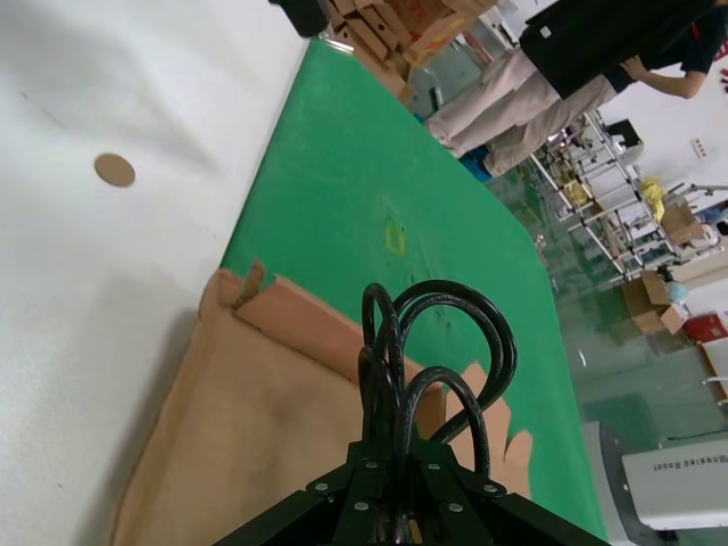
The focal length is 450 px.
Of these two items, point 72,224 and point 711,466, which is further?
point 711,466

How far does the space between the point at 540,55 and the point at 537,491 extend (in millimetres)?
1963

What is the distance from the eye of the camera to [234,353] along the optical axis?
0.298 meters

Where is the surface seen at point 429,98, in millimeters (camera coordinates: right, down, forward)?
(450, -1269, 3181)

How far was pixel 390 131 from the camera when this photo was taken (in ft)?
2.055

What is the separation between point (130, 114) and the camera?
12.94 inches

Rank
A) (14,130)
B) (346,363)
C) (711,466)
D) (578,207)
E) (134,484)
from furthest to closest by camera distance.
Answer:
(578,207)
(711,466)
(346,363)
(14,130)
(134,484)

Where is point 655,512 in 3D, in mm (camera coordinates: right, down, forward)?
(1247, 1022, 1899)

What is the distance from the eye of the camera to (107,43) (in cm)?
34.0

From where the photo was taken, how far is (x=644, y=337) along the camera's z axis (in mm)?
4682

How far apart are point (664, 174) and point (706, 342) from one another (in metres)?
2.429

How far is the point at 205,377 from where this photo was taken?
27.7 cm

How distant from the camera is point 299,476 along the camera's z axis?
296 millimetres

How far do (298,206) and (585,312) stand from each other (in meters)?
3.803

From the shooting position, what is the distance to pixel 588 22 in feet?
5.961

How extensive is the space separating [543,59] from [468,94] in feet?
1.303

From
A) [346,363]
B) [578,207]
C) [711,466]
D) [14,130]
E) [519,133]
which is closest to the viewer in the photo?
[14,130]

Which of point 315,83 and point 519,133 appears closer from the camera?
point 315,83

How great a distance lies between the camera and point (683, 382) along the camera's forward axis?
194.21 inches

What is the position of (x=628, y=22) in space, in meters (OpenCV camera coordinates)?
(1.050, -1.017, 1.765)

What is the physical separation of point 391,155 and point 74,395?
47.0cm

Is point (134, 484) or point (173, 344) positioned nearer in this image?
point (134, 484)

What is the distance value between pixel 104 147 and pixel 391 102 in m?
0.460
